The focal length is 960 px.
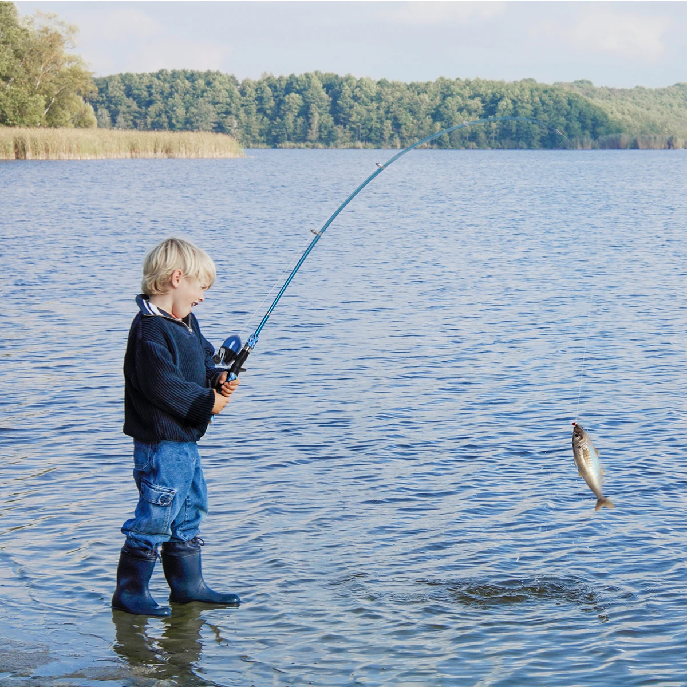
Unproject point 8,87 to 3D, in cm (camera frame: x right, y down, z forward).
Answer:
(-1941, -1484, 5553)

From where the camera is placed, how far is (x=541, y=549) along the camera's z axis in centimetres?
515

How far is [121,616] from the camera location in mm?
4125

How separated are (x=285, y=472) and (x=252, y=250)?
524 inches

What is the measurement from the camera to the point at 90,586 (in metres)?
4.51

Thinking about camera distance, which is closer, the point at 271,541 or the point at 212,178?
the point at 271,541

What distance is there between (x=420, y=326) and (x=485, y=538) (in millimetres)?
6525

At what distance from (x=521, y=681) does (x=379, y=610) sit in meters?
0.81

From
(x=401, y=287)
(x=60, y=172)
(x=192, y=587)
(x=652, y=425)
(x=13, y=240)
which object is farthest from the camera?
(x=60, y=172)

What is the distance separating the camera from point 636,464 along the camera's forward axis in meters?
6.65

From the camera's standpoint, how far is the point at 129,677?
350 cm

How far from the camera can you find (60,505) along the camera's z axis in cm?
564

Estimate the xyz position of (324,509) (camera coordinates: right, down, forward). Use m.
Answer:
(-0.11, 0.99, 5.72)

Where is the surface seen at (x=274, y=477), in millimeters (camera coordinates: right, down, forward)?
(-451, 877, 6262)

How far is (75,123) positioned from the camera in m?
64.1

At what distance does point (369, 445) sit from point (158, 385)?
3559 millimetres

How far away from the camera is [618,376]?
9.22 metres

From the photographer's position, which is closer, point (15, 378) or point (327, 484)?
point (327, 484)

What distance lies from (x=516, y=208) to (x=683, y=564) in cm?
2644

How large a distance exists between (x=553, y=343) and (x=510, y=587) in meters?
6.54

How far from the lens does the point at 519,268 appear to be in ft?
56.5

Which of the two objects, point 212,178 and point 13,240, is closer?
point 13,240

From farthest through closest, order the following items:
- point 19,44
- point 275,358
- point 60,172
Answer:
point 19,44, point 60,172, point 275,358
